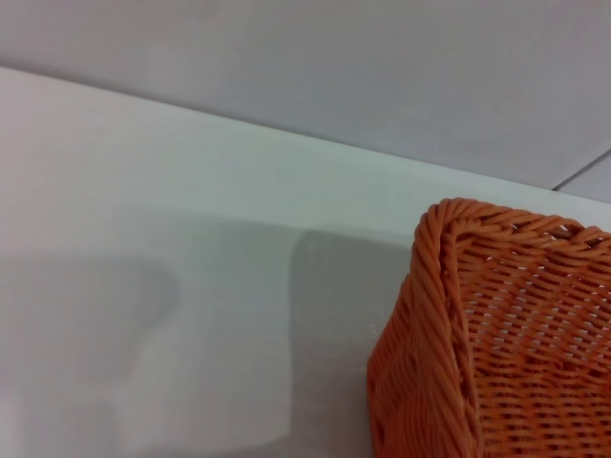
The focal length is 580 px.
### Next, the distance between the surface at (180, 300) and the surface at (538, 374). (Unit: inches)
7.8

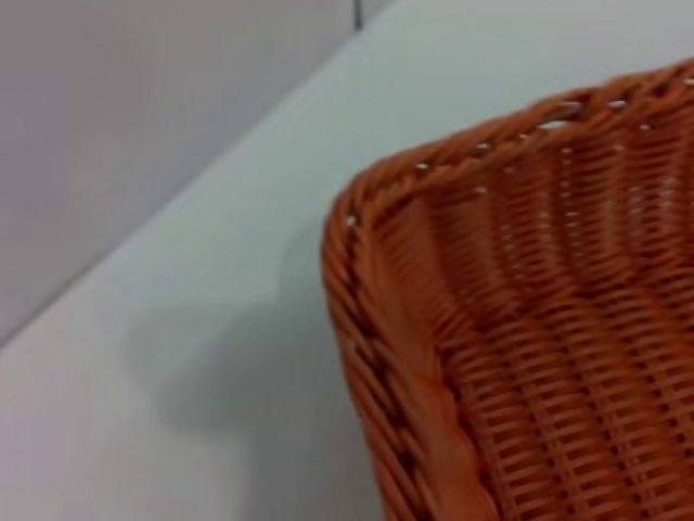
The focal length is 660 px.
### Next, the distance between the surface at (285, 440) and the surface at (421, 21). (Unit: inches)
9.1

